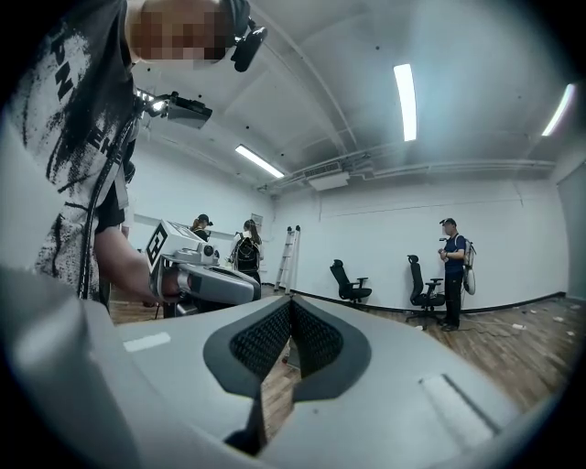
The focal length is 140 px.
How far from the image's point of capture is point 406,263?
2.223m

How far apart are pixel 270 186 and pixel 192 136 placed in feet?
7.877

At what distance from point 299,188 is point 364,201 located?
1.984 metres

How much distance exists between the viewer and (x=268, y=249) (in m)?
4.602

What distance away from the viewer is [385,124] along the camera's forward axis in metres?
1.940

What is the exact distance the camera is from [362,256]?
281.3 cm

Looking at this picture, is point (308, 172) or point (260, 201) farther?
point (260, 201)

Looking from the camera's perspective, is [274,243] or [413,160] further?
[274,243]

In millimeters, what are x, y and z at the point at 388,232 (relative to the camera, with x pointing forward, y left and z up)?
(2547, -2018, -37)

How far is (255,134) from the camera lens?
2.494 m

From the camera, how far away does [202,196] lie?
9.527 feet

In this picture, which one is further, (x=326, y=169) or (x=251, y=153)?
(x=326, y=169)

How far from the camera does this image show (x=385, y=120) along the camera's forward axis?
6.139 ft

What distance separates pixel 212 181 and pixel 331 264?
356.5cm

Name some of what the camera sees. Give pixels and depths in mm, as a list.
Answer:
- ladder [286,257]: 3903 mm

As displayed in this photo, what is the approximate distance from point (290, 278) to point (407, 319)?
111.83 inches

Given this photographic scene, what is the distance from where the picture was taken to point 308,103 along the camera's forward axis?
5.740 feet

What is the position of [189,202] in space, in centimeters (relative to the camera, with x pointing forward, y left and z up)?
(266.8, 227.4, 61.6)
